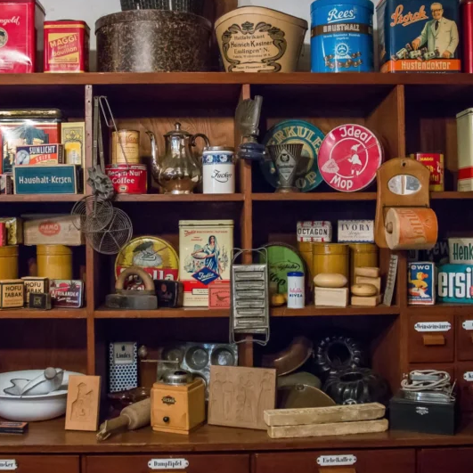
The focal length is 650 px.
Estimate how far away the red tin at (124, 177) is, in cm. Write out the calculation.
Edge pixels: (105, 172), (147, 172)
Real size ~ 17.2 cm
Size in the image = 147 - 105 = 42 px
Depth = focal length * real size / size in the image = 650 * 17.2 / 42 = 266.2 cm
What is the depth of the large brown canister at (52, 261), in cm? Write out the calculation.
Edge pixels: (36, 261), (72, 261)
Real size ~ 15.3 cm
Size in the image = 72 - 36 = 36 px
Depth = focal length * real size / size in the image = 650 * 15.3 / 36 = 276.2 cm
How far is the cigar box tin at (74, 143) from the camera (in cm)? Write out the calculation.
Edge pixels: (73, 121), (73, 164)
Real size ~ 18.1 cm
Size in the image = 164 - 121 = 43 px
Depth = focal length * real size / size in the image = 650 * 18.1 / 43 = 273.6 cm
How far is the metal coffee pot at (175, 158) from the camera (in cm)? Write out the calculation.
Edge pixels: (177, 121), (177, 194)
Real size ~ 30.2 cm
Size in the image = 194 - 121 = 73 px
Depth = focal length * real size / size in the image = 650 * 30.2 / 73 = 268.9 cm
